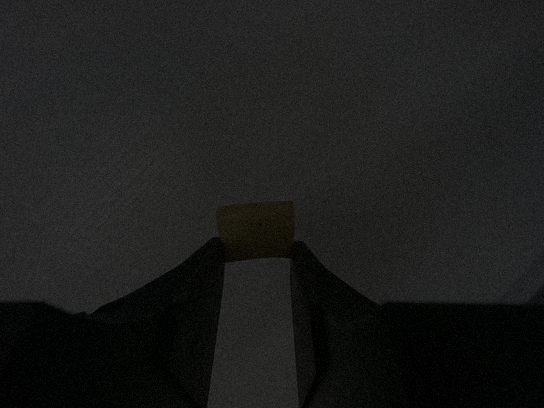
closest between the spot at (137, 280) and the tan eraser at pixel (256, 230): The tan eraser at pixel (256, 230).
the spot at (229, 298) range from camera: 9.7 inches.
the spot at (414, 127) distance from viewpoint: 10.0 inches.
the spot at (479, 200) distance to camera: 10.3 inches.
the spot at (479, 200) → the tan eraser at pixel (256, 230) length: 8.4 inches.
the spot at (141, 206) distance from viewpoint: 9.4 inches.
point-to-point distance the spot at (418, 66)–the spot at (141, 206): 9.2 inches.
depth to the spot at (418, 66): 10.0 inches.
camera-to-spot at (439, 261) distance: 10.3 inches.
